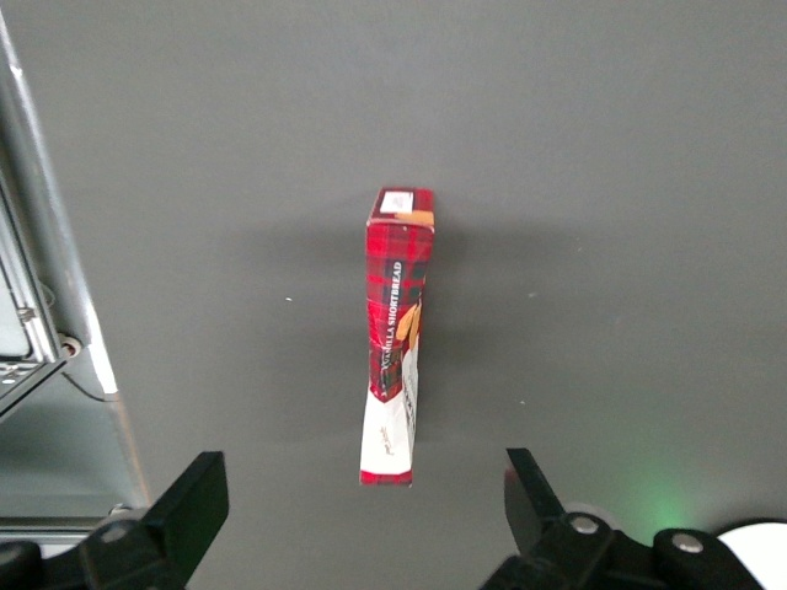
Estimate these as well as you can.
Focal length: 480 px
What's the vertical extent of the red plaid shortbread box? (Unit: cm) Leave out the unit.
11.1
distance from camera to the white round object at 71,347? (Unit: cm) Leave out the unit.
45.9
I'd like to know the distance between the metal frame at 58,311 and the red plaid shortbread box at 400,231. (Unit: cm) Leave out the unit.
35.4
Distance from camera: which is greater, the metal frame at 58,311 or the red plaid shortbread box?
metal frame
